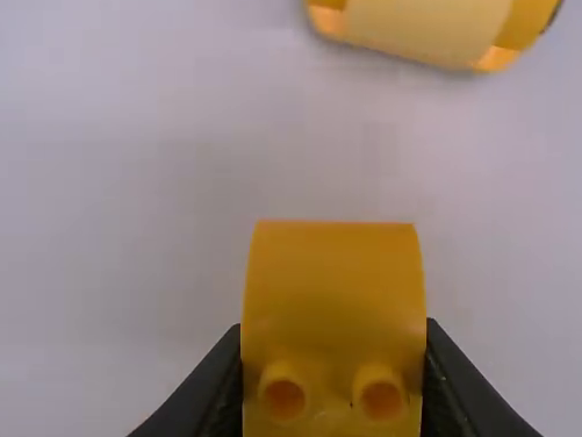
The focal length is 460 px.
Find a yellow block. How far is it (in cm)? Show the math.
Location: (336, 317)
Edges: (242, 339), (425, 339)
Size in pixels = 425 - 242 = 183 px
Physical size ≈ 3.0 cm
Depth = focal length * physical size / size in pixels = 460 * 3.0 / 183 = 7.5 cm
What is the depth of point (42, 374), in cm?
14.4
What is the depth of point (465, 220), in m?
0.134
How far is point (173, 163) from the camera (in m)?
0.133
